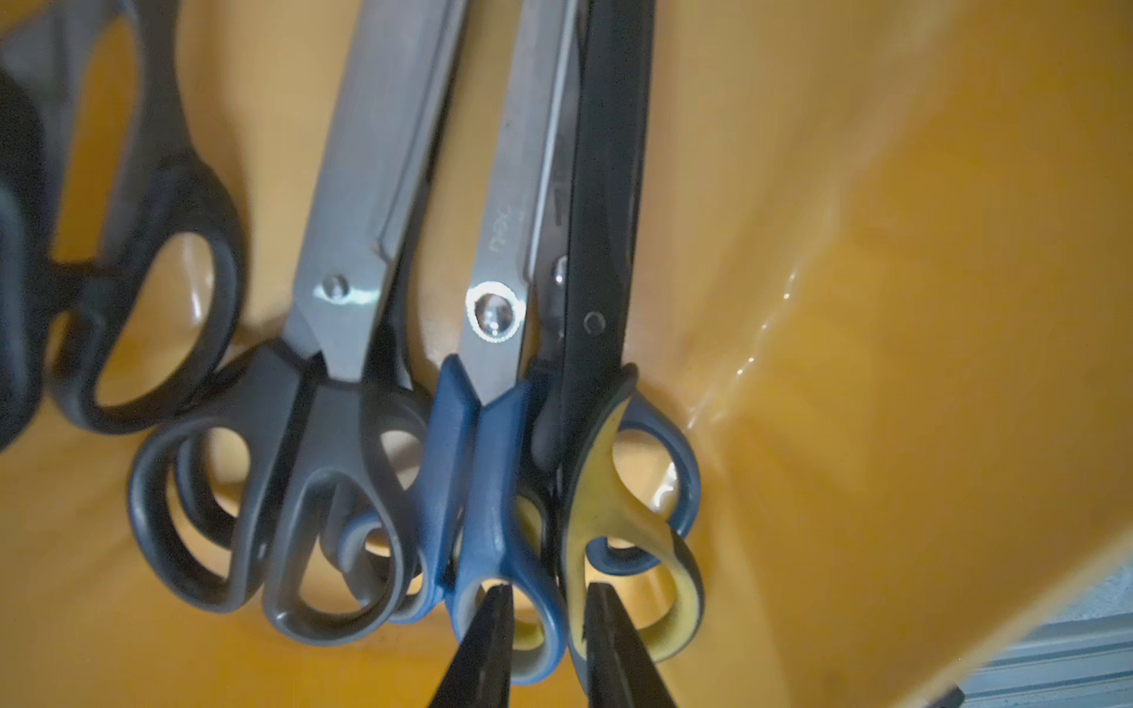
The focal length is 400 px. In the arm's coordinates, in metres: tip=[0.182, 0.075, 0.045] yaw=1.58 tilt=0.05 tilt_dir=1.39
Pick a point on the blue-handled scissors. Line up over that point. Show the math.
Blue-handled scissors: at (490, 466)
Where the gripper would land: (556, 580)
Offset right in the image ≈ -0.015 m
Offset up in the image ≈ 0.030 m
Image right, in the arm's axes = (cos(yaw), sin(yaw)) = (cos(1.58), sin(1.58)) = (-0.009, 1.000)
Image up, in the arm's axes = (-sin(yaw), cos(yaw)) = (-1.000, -0.009)
Move = offset right * image right + offset up * image up = -0.015 * (-0.009, 1.000) + 0.030 * (-1.000, -0.009) = (-0.030, -0.015) m
Target = tip + move = (0.182, 0.075) + (-0.030, -0.015) = (0.152, 0.060) m
Distance to move = sqrt((-0.030)^2 + (-0.015)^2) = 0.034 m
Already lined up (within 0.02 m)? 0.034 >= 0.02, so no
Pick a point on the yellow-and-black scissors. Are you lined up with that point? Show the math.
Yellow-and-black scissors: at (614, 489)
Where the gripper would land: (556, 580)
Offset right in the image ≈ 0.014 m
Offset up in the image ≈ 0.021 m
Image right, in the arm's axes = (cos(yaw), sin(yaw)) = (cos(1.58), sin(1.58)) = (-0.009, 1.000)
Image up, in the arm's axes = (-sin(yaw), cos(yaw)) = (-1.000, -0.009)
Move = offset right * image right + offset up * image up = 0.014 * (-0.009, 1.000) + 0.021 * (-1.000, -0.009) = (-0.021, 0.014) m
Target = tip + move = (0.182, 0.075) + (-0.021, 0.014) = (0.161, 0.089) m
Distance to move = sqrt((-0.021)^2 + 0.014^2) = 0.025 m
Lined up (within 0.02 m)? 0.025 >= 0.02, so no
